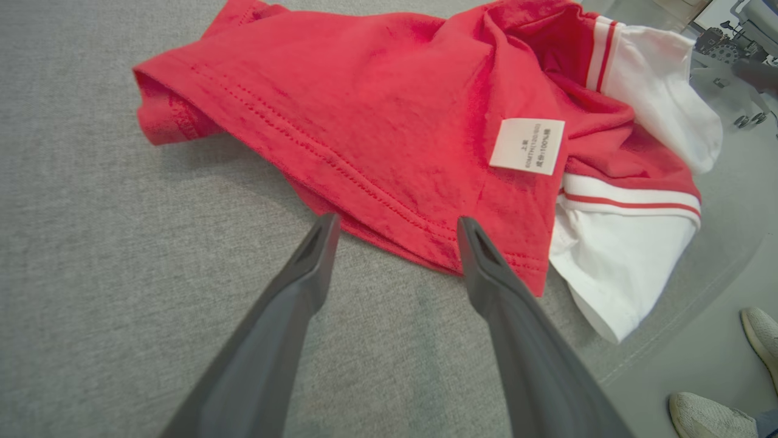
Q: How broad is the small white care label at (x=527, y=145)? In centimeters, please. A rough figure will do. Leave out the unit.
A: 3
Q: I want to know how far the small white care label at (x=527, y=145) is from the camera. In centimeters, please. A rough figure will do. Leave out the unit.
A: 14
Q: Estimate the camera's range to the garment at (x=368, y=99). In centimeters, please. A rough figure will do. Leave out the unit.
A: 12
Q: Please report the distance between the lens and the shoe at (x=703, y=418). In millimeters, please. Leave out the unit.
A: 414
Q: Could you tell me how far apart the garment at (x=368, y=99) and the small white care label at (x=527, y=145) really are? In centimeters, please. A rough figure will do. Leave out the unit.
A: 8
